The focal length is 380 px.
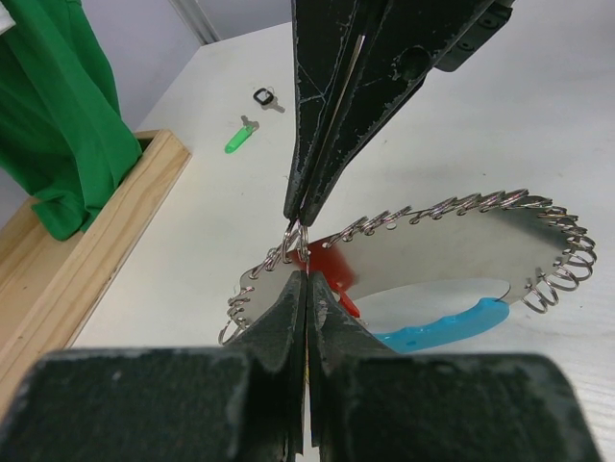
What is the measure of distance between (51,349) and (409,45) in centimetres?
45.4

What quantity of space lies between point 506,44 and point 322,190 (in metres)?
0.378

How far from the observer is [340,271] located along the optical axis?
0.562 feet

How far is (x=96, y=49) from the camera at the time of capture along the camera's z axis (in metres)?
0.414

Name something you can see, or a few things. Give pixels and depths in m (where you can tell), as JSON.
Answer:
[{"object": "keyring", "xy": [461, 207]}, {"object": "red tag", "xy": [331, 265], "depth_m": 0.167}]

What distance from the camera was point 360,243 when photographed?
0.162 meters

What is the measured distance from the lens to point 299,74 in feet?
0.353

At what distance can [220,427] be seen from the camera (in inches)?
1.17

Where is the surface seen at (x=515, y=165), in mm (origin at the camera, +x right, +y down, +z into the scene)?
(166, -54, 306)

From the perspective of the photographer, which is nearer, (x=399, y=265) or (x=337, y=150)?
(x=337, y=150)

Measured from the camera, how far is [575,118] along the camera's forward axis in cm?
30.9

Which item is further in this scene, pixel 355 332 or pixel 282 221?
pixel 282 221

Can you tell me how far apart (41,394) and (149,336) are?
0.372m

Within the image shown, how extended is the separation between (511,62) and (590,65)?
0.225 ft

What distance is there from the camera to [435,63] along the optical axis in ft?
0.304

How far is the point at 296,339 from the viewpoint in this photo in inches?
3.29

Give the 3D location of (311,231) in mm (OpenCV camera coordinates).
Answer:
(-1, 1, 357)

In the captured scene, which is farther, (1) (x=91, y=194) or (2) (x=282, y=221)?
(1) (x=91, y=194)
